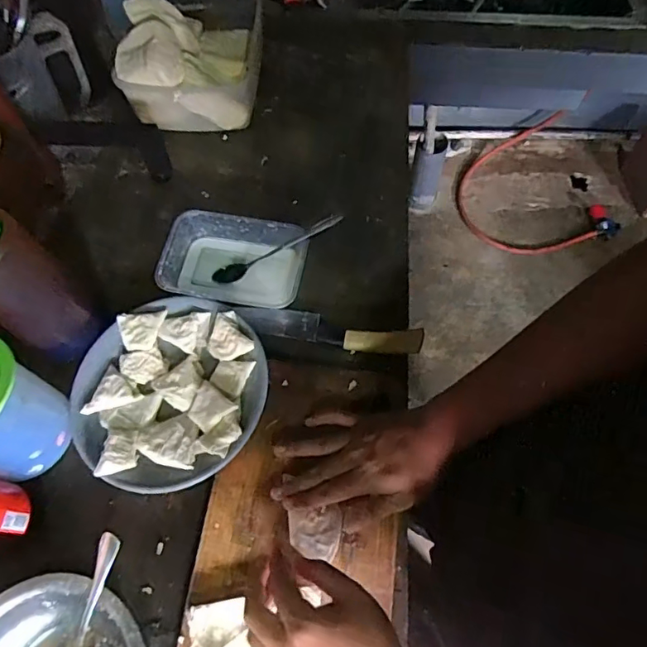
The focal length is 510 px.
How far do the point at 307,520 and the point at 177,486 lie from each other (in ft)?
0.439

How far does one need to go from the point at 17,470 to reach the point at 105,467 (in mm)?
84

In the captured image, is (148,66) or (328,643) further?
(148,66)

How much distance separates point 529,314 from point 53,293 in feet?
4.331

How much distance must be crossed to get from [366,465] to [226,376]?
7.20 inches

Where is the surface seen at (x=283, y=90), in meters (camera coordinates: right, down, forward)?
(-0.062, -0.358, 0.783)

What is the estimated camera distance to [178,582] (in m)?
0.506

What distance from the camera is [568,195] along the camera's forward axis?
5.480ft

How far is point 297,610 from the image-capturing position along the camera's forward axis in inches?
15.19

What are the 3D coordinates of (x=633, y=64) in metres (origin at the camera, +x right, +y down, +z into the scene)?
(0.512, -0.429, 0.843)

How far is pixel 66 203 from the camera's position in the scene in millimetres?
679

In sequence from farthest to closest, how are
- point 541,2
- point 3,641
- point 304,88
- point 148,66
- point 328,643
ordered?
point 541,2
point 304,88
point 148,66
point 3,641
point 328,643

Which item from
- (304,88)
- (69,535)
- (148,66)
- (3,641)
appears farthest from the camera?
(304,88)

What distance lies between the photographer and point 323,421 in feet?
1.780

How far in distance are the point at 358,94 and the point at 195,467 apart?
0.610 m

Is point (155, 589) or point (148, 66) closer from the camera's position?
point (155, 589)

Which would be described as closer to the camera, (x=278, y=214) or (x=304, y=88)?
(x=278, y=214)

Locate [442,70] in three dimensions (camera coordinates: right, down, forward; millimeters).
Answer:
(211, -448, 904)

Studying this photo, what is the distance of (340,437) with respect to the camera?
20.44 inches

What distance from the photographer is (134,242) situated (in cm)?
69.4

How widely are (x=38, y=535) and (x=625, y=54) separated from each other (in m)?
1.073

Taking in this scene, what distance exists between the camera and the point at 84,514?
0.539 m

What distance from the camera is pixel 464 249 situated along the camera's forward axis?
1.599 meters
